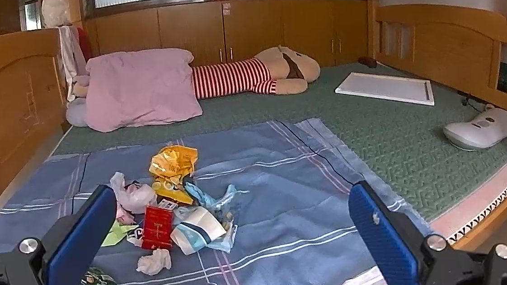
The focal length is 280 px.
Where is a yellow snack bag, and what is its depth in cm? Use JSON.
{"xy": [171, 164], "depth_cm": 57.5}
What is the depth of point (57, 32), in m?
1.10
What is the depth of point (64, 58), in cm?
116.2
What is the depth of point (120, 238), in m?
0.49
